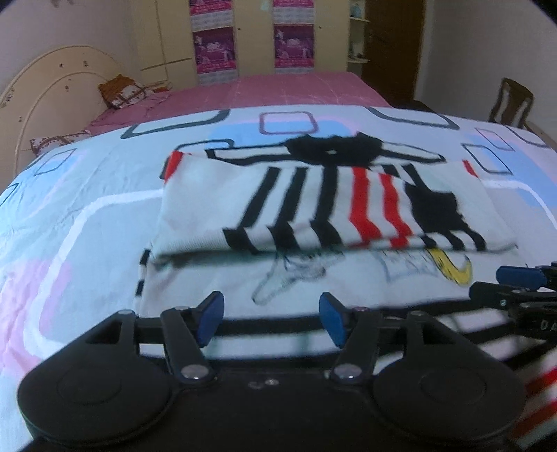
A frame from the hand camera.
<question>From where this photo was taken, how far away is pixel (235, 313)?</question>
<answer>20.1 cm</answer>
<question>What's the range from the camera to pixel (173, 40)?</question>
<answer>178.3 cm</answer>
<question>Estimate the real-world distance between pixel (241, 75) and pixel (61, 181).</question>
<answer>230.3 cm</answer>
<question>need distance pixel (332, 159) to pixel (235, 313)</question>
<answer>25.9 cm</answer>
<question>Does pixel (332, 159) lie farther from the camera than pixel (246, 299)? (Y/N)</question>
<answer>Y</answer>
